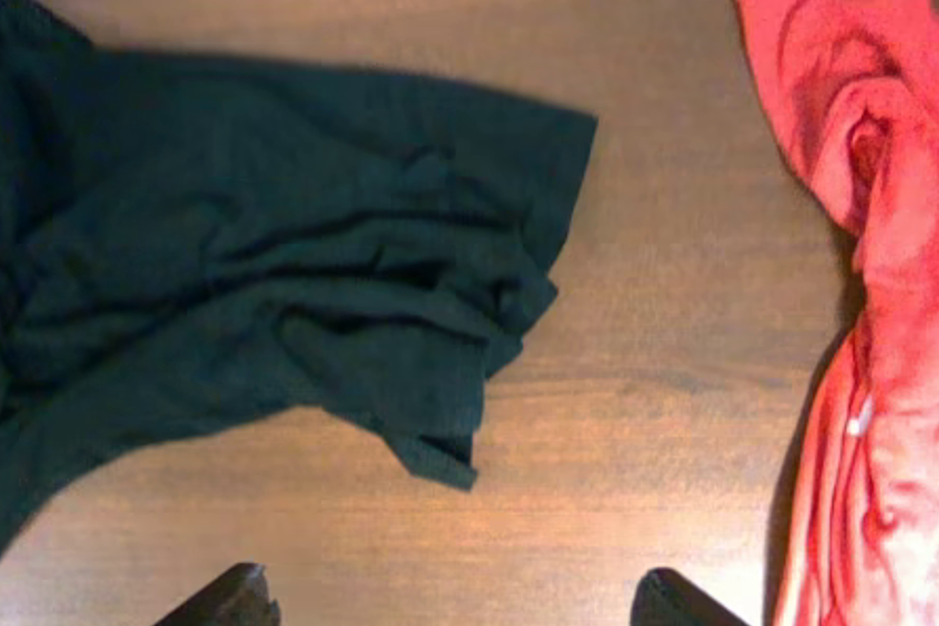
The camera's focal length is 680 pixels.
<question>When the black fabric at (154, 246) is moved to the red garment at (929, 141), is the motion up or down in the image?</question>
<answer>Up.</answer>
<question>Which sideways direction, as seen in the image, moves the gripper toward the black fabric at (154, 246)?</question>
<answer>Left.</answer>
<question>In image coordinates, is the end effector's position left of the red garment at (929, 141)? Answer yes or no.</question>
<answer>Yes.</answer>
